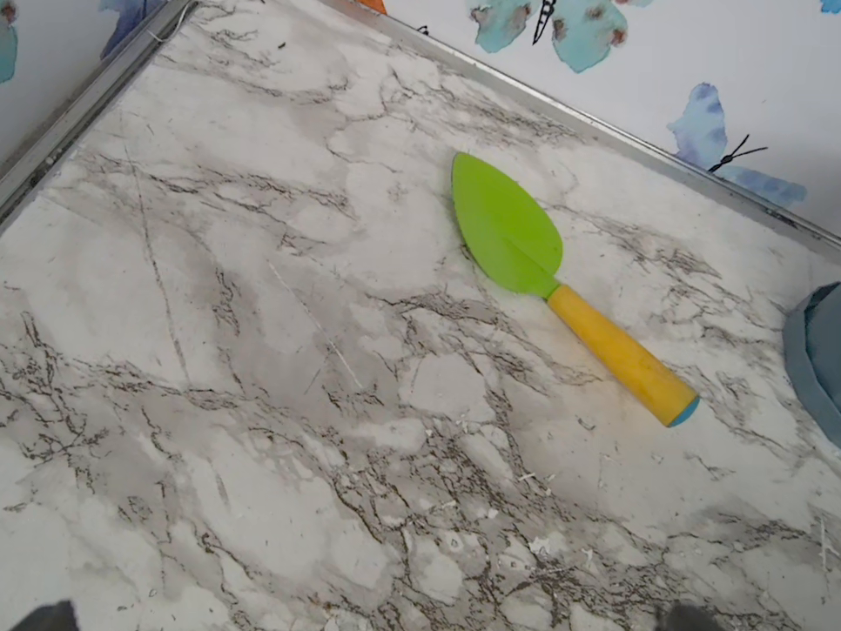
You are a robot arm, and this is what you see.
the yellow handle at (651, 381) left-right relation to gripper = right
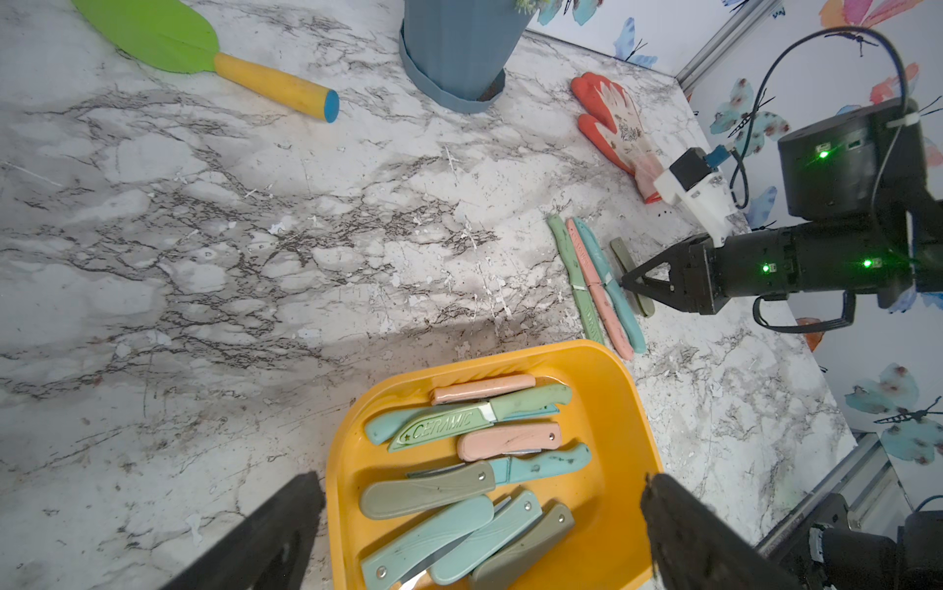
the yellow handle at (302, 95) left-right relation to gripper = left
